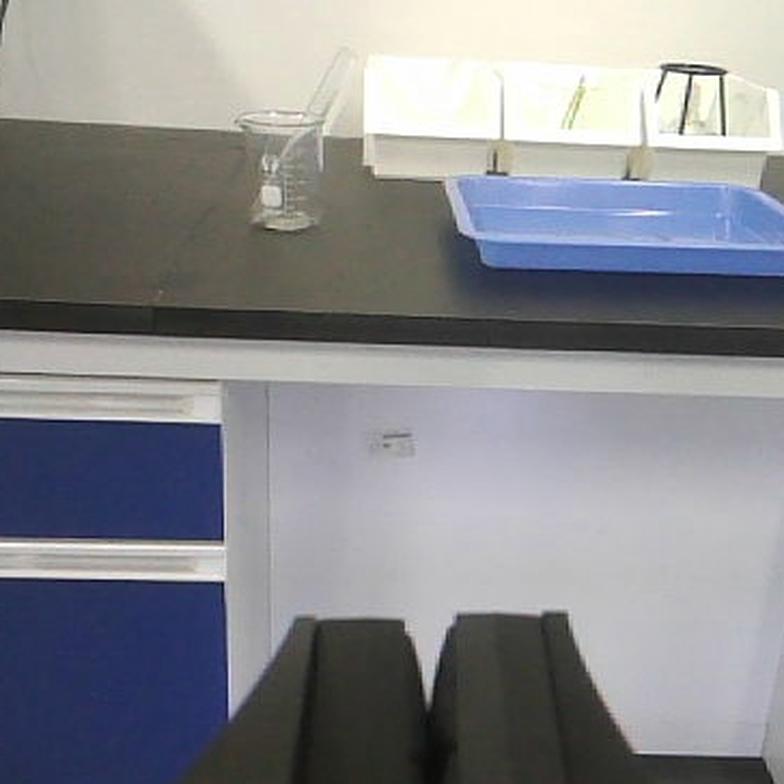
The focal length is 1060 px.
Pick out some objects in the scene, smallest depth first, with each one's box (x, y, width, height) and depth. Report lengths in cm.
clear glass beaker: [237, 110, 86, 123], 94.1 cm
black wire tripod: [655, 62, 73, 74], 122.4 cm
white plastic bin: [502, 62, 148, 117], 125.9 cm
white plastic bin: [642, 71, 142, 116], 130.2 cm
white plastic bin: [364, 56, 138, 123], 138.0 cm

